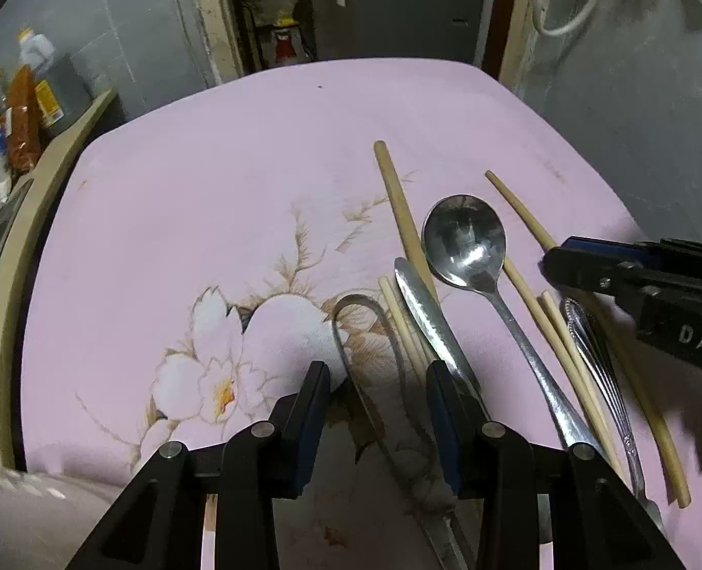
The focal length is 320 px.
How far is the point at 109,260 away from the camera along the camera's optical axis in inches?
6.15

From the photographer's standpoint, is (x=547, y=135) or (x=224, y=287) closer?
(x=224, y=287)

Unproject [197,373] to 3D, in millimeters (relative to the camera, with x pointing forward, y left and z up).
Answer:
(121, 67, -38)

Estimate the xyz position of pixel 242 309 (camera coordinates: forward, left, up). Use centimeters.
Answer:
(13.4, 4.8, -1.1)

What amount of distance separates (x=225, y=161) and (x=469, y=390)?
192 mm

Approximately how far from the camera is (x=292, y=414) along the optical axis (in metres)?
0.088

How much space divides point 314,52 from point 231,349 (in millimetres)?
1550

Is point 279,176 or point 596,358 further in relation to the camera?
point 279,176

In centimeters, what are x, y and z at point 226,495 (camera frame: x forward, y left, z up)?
(5.2, 2.7, -4.4)

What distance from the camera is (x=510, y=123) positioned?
0.198 m

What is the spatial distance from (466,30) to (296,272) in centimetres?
119.8

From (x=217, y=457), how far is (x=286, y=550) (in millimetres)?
57

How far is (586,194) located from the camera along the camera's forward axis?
158 millimetres

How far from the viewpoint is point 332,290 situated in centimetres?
13.6

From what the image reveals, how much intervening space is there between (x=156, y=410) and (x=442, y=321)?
0.133 meters

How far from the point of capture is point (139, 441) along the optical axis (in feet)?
0.352

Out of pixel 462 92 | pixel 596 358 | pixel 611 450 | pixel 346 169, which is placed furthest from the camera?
pixel 462 92

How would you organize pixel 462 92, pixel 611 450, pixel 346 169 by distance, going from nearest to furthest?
pixel 611 450 < pixel 346 169 < pixel 462 92

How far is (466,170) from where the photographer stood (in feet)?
0.557

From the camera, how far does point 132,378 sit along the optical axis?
0.399 feet

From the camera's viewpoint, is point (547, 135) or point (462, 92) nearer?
point (547, 135)

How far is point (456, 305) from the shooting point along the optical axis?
0.131 metres

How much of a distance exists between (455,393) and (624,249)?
110 millimetres
